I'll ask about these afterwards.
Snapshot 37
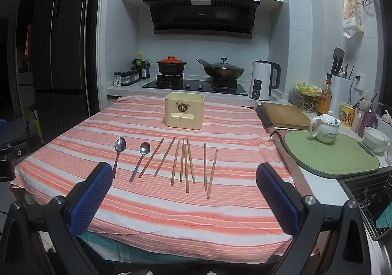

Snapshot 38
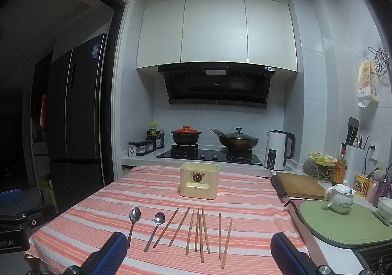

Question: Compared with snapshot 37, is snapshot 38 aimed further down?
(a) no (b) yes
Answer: a

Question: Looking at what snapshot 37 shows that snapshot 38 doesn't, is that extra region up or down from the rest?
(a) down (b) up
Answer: a

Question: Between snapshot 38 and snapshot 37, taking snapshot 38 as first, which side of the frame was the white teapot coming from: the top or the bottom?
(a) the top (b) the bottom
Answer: b

